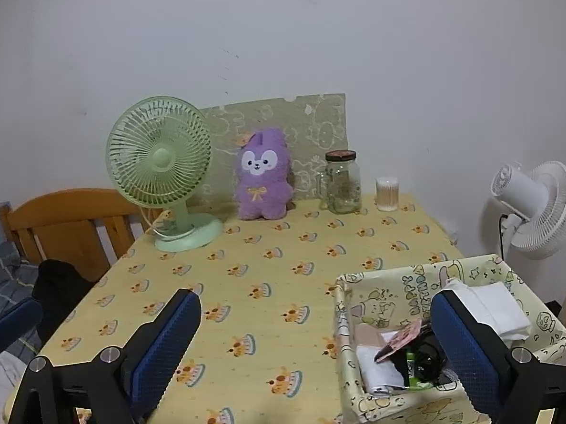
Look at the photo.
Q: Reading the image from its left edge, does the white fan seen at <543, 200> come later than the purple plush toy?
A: yes
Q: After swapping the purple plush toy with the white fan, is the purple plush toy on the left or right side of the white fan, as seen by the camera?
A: right
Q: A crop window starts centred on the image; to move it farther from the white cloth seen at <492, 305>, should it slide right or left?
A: left
